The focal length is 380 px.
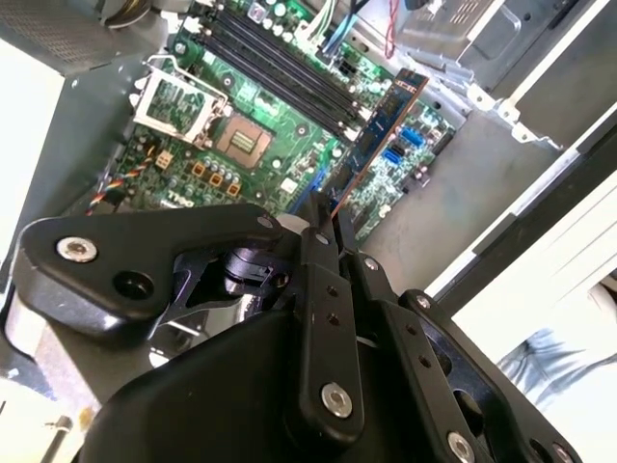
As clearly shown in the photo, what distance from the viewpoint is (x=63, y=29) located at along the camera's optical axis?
22.9 centimetres

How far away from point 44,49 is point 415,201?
294mm

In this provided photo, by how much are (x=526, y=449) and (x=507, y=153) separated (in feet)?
0.820

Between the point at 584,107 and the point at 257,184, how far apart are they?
257 mm

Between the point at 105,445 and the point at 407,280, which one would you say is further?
the point at 407,280

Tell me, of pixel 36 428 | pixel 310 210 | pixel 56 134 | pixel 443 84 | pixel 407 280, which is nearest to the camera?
pixel 310 210

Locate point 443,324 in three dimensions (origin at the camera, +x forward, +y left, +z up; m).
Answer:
(0.109, -0.039, -0.027)

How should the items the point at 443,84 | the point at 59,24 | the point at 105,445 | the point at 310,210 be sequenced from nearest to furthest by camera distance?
the point at 105,445, the point at 310,210, the point at 59,24, the point at 443,84

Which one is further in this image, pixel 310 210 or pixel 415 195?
pixel 415 195

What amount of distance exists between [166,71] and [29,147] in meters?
0.132

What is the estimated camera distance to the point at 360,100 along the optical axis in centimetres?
32.7

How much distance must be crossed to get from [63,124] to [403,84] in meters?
0.184

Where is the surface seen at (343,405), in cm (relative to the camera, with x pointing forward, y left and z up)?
(6.3, -0.6, -2.9)

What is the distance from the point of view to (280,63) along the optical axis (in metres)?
0.308

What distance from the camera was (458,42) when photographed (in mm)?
204

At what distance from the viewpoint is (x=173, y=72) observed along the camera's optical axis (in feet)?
0.985

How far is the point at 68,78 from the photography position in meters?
0.187

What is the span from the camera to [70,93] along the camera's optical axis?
198 millimetres

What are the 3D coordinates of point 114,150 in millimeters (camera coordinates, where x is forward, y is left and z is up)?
(347, 177, 73)

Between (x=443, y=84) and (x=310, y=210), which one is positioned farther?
(x=443, y=84)

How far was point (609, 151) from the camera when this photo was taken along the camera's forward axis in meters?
0.199

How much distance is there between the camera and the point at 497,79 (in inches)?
13.27

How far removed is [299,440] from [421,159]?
1.090 ft
